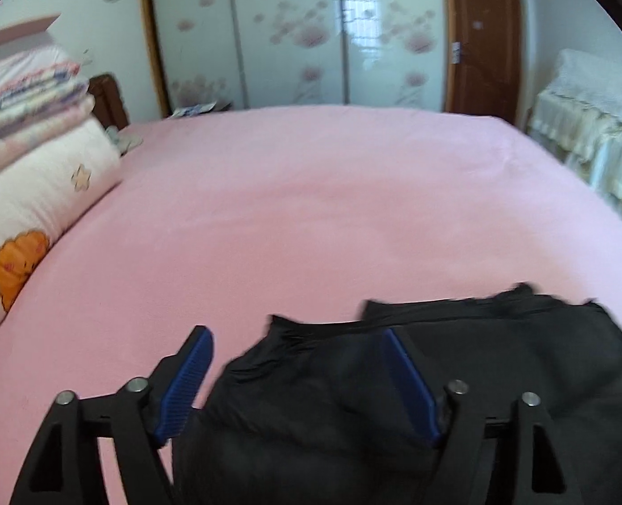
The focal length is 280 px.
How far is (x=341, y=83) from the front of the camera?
1.52 meters

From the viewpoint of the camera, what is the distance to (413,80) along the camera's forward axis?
56.93 inches

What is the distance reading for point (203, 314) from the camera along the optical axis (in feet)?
0.83

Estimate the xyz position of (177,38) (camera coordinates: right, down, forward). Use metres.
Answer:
(-0.908, -1.530, 1.329)

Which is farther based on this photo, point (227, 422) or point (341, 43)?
point (341, 43)

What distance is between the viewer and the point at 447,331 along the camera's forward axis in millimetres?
199

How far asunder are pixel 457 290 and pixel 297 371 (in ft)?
0.61

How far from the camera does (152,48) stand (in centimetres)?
134.5

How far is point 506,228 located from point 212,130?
0.85m

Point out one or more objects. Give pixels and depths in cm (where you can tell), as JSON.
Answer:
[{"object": "pink bed sheet", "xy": [296, 206], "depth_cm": 39.6}, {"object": "black garment", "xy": [362, 404]}]

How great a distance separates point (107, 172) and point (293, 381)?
601 millimetres

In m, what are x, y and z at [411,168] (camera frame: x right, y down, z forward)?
(0.193, -0.160, 0.486)

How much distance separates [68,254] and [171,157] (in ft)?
1.28

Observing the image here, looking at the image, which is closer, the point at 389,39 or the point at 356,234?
the point at 356,234

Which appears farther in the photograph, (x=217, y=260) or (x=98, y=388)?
(x=217, y=260)

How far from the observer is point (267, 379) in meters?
0.19

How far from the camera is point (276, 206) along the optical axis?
396 millimetres

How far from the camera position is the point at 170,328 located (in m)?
0.24
